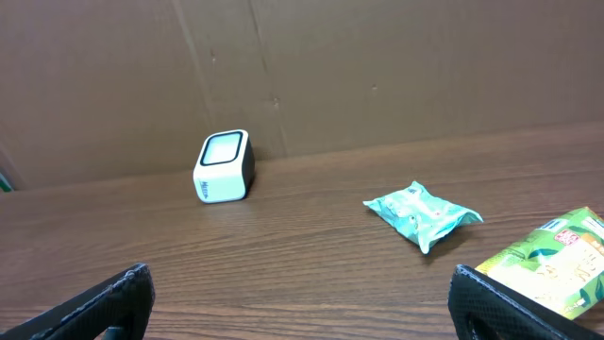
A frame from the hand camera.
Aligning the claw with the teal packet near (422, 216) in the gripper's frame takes 0.139 m to the right and 0.124 m down.
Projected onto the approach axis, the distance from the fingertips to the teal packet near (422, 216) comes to 0.224 m.
